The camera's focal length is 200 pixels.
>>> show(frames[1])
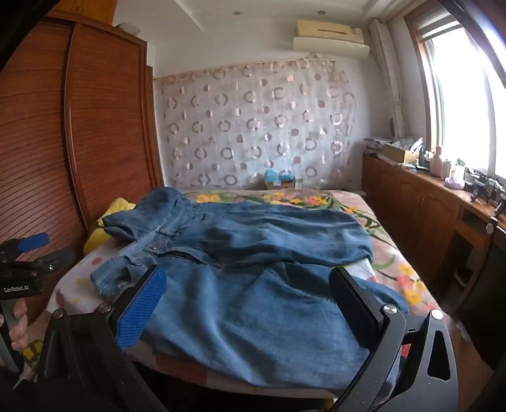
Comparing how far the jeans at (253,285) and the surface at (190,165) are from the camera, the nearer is the jeans at (253,285).
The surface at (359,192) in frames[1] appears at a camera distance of 1981 millimetres.
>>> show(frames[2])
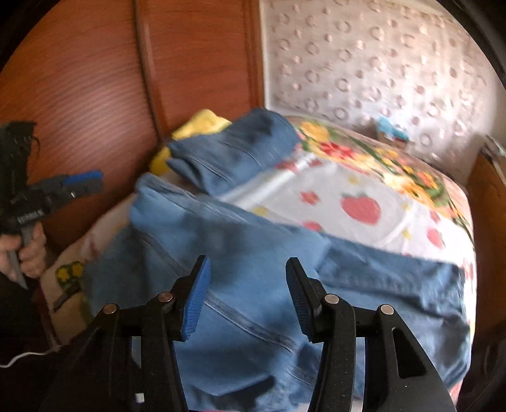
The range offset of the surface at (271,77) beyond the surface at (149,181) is 1560 millimetres.
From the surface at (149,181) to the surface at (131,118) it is 620 millimetres.
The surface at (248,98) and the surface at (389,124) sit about 1318 millimetres from each other.
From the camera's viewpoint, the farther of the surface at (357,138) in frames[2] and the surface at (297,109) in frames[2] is the surface at (297,109) in frames[2].
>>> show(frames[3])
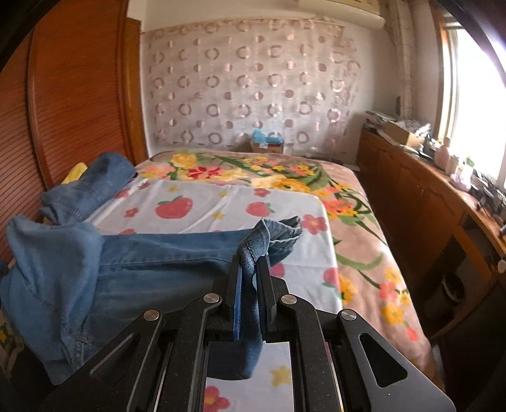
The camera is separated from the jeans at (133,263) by 234 millimetres.
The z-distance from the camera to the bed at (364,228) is 716 millimetres.
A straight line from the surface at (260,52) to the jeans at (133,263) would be 2013 millimetres long.
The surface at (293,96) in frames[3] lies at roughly 1659 millimetres from the camera.
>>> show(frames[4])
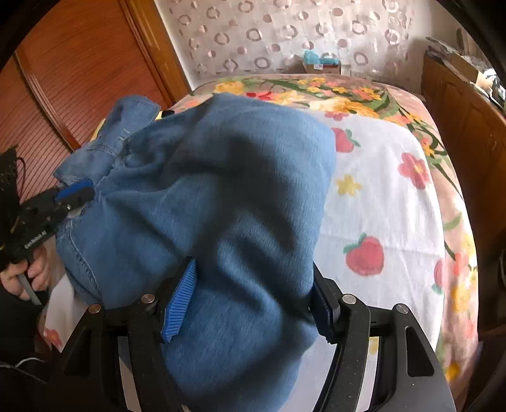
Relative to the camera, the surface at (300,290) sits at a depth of 88 millimetres.
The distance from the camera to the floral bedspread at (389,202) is 144 millimetres.
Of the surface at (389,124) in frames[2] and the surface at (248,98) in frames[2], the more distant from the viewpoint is the surface at (389,124) in frames[2].
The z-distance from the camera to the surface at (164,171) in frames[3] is 1147 millimetres.
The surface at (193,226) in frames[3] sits 326 millimetres from the camera.
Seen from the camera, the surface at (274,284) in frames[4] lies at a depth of 92 millimetres.
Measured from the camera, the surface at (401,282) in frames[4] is 106 millimetres away.
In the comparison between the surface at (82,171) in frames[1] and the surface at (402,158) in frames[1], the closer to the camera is the surface at (82,171) in frames[1].
